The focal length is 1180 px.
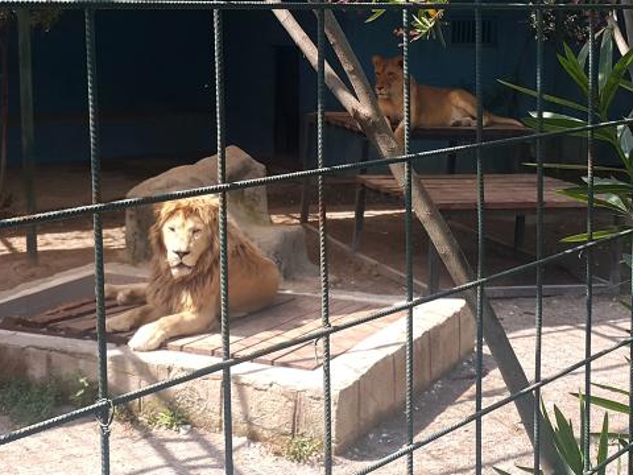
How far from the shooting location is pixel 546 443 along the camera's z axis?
9.98 feet

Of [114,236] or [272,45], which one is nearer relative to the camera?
[114,236]

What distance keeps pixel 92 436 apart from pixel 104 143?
9.73 m

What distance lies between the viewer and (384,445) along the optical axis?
499cm

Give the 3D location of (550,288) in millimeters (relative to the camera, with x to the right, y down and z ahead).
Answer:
(1521, 330, 7662)

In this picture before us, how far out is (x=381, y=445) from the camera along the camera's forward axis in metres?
4.98

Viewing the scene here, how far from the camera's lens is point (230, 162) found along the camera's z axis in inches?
326

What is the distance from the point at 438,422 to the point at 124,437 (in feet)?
4.60

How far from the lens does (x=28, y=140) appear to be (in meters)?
8.22

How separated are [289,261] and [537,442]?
16.8ft

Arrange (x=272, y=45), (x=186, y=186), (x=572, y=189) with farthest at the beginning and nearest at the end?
(x=272, y=45) → (x=186, y=186) → (x=572, y=189)

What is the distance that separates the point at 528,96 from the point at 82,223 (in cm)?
506

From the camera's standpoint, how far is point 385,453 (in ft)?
16.1

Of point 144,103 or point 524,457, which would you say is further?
point 144,103

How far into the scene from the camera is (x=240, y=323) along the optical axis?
19.7ft

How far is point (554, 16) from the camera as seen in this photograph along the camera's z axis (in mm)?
10846

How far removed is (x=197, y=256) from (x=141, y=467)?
1345mm

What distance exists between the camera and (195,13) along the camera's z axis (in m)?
14.9

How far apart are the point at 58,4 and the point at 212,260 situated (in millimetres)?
4268

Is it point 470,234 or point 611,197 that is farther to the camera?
point 470,234

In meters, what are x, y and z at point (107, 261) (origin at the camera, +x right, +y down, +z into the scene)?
(-1.45, 0.17, 8.12)

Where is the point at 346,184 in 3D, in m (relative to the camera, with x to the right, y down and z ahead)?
(0.31, -0.56, 12.23)

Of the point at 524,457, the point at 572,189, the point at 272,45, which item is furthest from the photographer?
the point at 272,45
